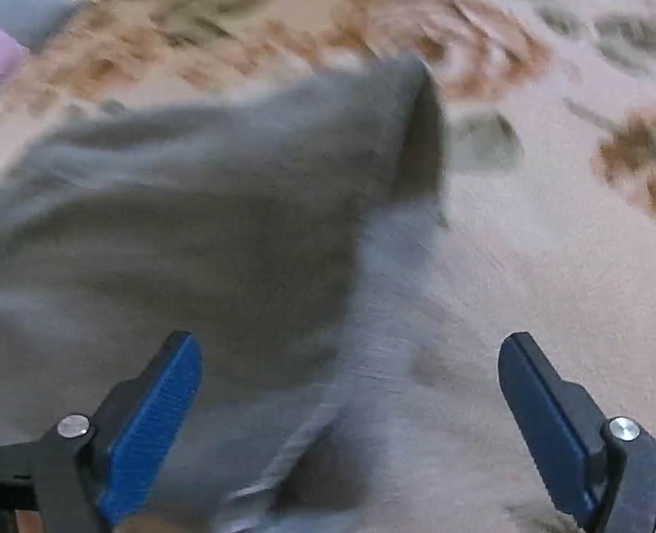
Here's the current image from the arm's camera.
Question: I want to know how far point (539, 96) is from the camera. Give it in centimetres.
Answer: 22.5

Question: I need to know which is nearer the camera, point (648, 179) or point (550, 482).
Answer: point (550, 482)

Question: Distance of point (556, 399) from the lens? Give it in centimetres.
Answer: 8.0

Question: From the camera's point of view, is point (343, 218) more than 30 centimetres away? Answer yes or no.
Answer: No.

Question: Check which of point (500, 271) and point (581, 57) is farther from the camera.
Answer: point (581, 57)

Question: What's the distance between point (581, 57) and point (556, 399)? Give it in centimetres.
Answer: 25.0

